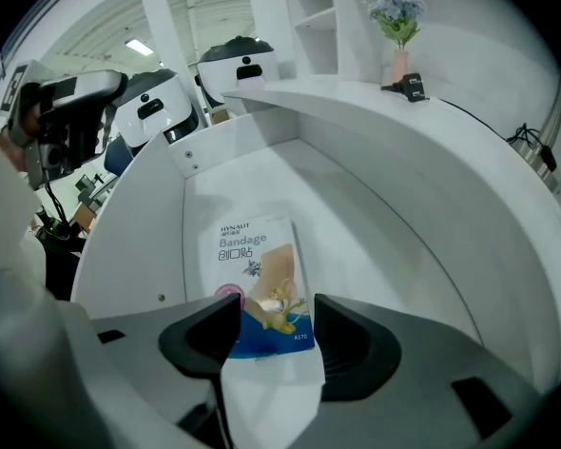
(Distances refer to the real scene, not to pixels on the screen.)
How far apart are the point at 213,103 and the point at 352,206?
1094mm

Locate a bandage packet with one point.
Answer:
[258,267]

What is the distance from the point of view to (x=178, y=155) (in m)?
0.23

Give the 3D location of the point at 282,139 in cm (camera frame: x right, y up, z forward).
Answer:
(0.6, 19.5, 30.0)

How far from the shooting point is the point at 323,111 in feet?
0.25

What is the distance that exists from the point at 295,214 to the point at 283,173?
91 mm

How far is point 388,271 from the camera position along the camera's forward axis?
4.98 inches

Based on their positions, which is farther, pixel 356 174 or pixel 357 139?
pixel 356 174

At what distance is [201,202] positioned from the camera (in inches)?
8.69

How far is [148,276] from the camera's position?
0.10m

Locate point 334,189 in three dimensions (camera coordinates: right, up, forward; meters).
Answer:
(0.079, 0.051, 0.201)

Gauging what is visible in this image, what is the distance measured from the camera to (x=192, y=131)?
78.9 centimetres

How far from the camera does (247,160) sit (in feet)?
0.91

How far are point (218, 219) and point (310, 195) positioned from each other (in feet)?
0.45

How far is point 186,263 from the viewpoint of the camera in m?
0.16

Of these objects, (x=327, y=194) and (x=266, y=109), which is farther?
(x=266, y=109)

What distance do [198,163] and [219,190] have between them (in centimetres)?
10.0

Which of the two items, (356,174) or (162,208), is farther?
(356,174)
